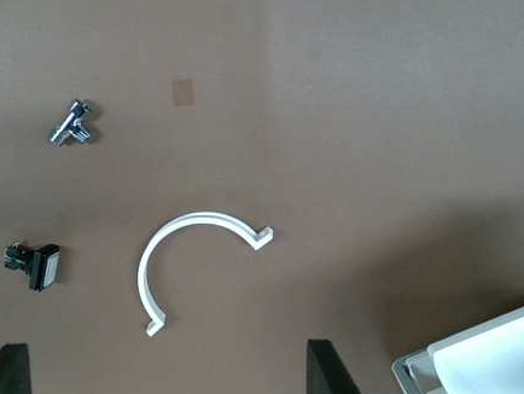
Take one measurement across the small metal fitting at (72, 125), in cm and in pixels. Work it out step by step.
Physical size ≈ 3.4 cm
Edges: (64, 119), (88, 137)
Size in pixels = √((88 − 64)² + (137 − 119)²) = 30 px
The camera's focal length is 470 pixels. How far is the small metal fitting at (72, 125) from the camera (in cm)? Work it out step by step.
Depth = focal length × physical size ÷ size in pixels = 470 × 3.4 ÷ 30 = 53.3 cm
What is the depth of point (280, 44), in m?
0.521
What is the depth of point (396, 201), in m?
0.550
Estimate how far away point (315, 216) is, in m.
0.558
